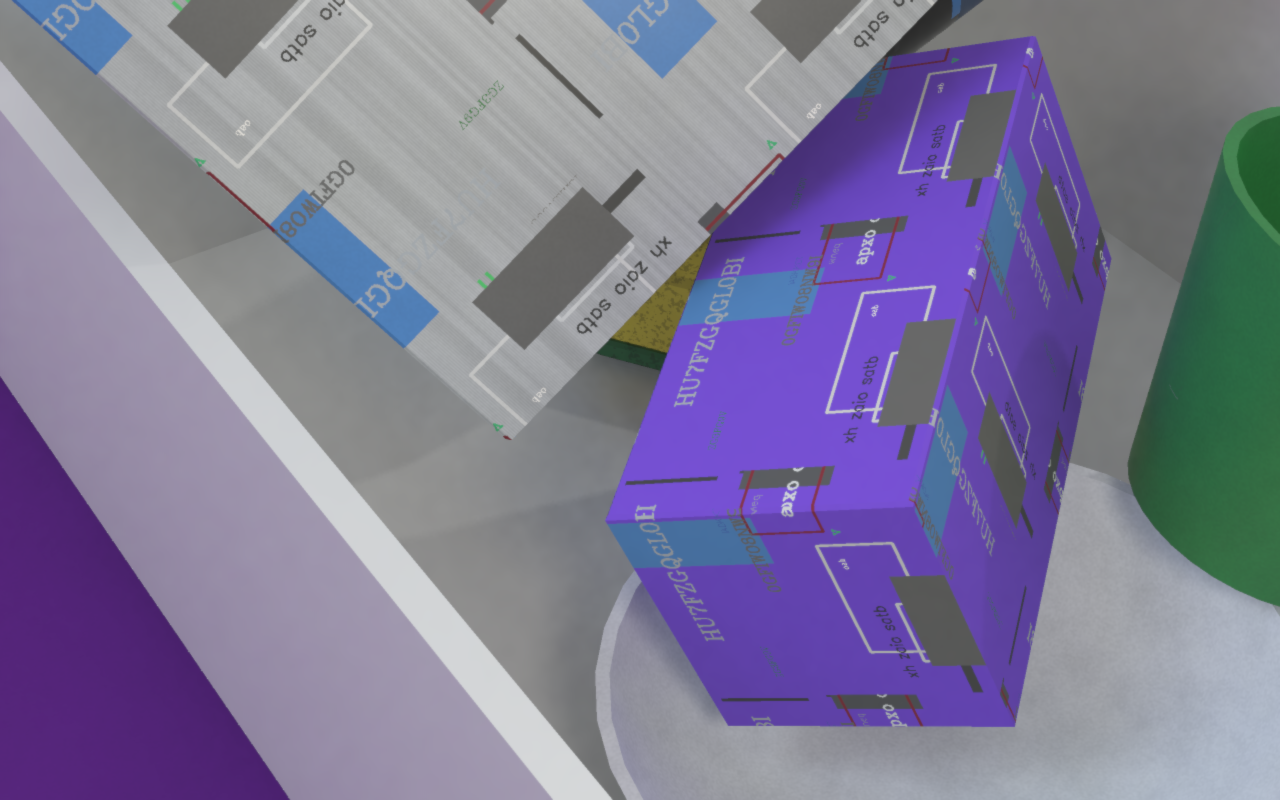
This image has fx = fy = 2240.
Find the distance between the spot at x=1072, y=738 and the box at x=877, y=406.
Answer: Estimated: 12 centimetres.
Find the distance between the spot at x=911, y=692 and the spot at x=730, y=155.
Answer: Estimated: 11 centimetres.
Find the distance between the spot at x=692, y=727 and the spot at x=1226, y=188.
Answer: Estimated: 16 centimetres.
Find the distance between the spot at x=1057, y=95 and the spot at x=930, y=80.
Answer: Estimated: 17 centimetres.
Note to self: check how much farther the spot at x=930, y=80 is from the camera than the box at x=877, y=406.
Answer: Roughly 7 centimetres farther from the camera.
